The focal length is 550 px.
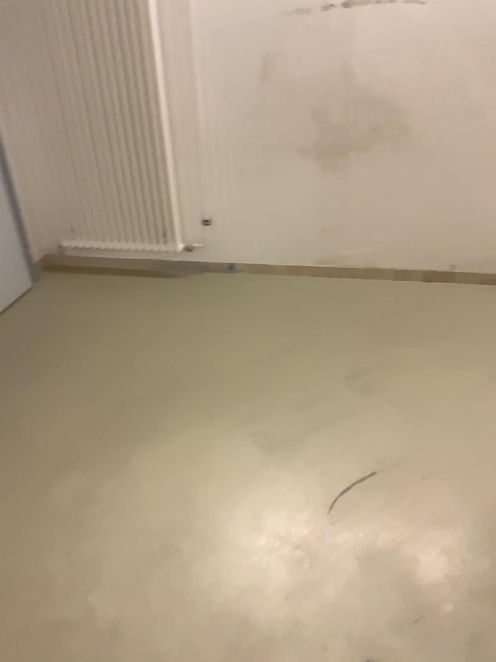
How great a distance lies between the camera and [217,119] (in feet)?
9.07

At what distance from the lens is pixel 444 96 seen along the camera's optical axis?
2.55 metres

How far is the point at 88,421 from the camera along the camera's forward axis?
2.18 meters

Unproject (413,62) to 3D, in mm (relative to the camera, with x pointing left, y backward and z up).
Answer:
(-758, -2496, 1190)

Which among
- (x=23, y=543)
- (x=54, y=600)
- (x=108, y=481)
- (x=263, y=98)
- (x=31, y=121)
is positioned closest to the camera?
(x=54, y=600)

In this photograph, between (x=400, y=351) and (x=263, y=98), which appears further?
(x=263, y=98)

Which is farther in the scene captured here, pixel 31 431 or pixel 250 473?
pixel 31 431

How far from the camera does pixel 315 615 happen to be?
1.49 meters

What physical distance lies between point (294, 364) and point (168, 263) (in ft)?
3.84

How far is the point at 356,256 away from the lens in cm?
305

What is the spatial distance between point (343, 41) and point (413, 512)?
203cm

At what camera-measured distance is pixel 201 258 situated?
3193 millimetres

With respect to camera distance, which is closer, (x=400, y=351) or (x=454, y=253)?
(x=400, y=351)

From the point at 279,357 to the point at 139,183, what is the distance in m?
1.24

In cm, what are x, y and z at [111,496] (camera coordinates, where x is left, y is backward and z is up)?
(46, -186, -58)

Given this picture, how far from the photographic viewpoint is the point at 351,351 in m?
2.53

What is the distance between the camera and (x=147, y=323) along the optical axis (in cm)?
279

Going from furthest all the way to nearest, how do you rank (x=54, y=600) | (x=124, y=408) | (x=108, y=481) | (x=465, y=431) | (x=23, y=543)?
1. (x=124, y=408)
2. (x=465, y=431)
3. (x=108, y=481)
4. (x=23, y=543)
5. (x=54, y=600)

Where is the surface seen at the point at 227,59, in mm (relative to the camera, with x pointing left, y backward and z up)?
(93, -2613, 1258)

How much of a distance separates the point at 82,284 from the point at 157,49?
1.33m

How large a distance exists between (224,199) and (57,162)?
36.2 inches

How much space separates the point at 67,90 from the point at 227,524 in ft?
7.25

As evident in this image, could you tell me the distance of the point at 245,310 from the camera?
2865mm
